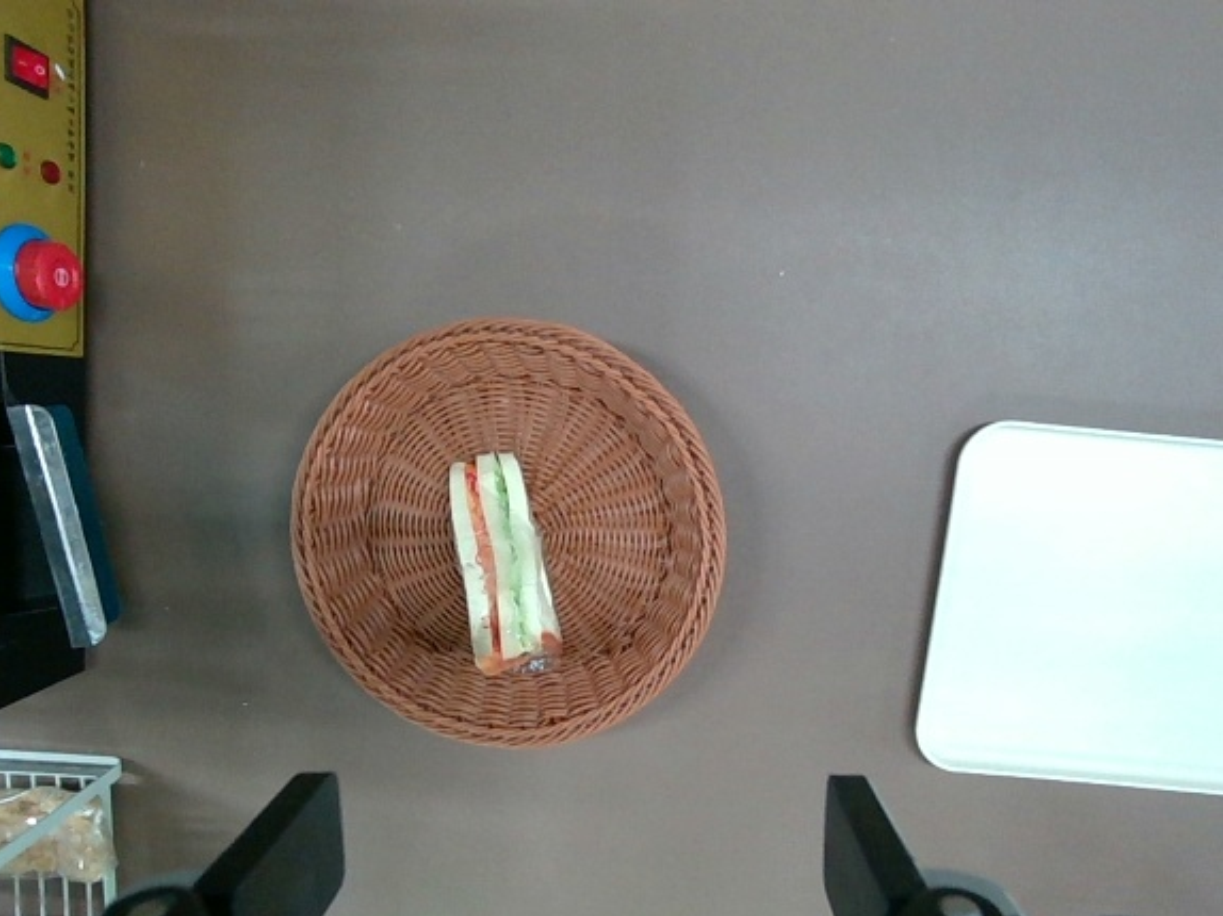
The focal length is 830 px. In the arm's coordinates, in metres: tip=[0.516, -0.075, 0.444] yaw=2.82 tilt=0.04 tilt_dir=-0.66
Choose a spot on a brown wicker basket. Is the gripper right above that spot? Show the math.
Brown wicker basket: at (625, 491)
Where the gripper would land: (652, 503)
Error right in the picture ≈ -0.019 m
Error up in the picture ≈ 0.009 m
Picture right, in the arm's axes = (cos(yaw), sin(yaw)) = (cos(2.82), sin(2.82)) = (-0.949, 0.316)
Picture up, in the arm's axes = (-sin(yaw), cos(yaw)) = (-0.316, -0.949)
Move = error right * picture right + error up * picture up = -0.019 * (-0.949, 0.316) + 0.009 * (-0.316, -0.949) = (0.015, -0.015) m
Goal = tip + move = (0.516, -0.075) + (0.015, -0.015) = (0.531, -0.090) m
Length of the move = sqrt(0.015^2 + (-0.015)^2) = 0.021 m
Lined up (within 0.02 m)? 0.021 >= 0.02, so no
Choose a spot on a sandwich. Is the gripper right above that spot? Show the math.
Sandwich: at (514, 629)
Where the gripper would land: (652, 503)
Error right in the picture ≈ -0.085 m
Error up in the picture ≈ -0.067 m
Picture right, in the arm's axes = (cos(yaw), sin(yaw)) = (cos(2.82), sin(2.82)) = (-0.949, 0.316)
Picture up, in the arm's axes = (-sin(yaw), cos(yaw)) = (-0.316, -0.949)
Move = error right * picture right + error up * picture up = -0.085 * (-0.949, 0.316) + (-0.067) * (-0.316, -0.949) = (0.102, 0.037) m
Goal = tip + move = (0.516, -0.075) + (0.102, 0.037) = (0.618, -0.038) m
Length of the move = sqrt(0.102^2 + 0.037^2) = 0.109 m
Lined up (within 0.02 m)? 0.109 >= 0.02, so no
